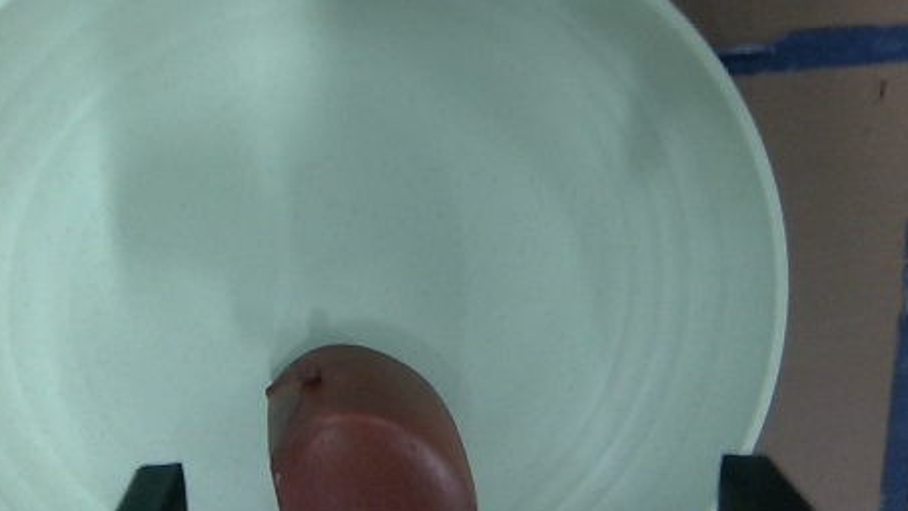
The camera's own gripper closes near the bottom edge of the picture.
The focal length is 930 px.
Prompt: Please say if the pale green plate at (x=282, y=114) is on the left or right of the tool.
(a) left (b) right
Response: (a)

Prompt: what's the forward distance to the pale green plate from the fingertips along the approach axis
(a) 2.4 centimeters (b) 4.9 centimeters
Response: (b)

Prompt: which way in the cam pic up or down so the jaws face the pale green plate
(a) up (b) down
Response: (a)

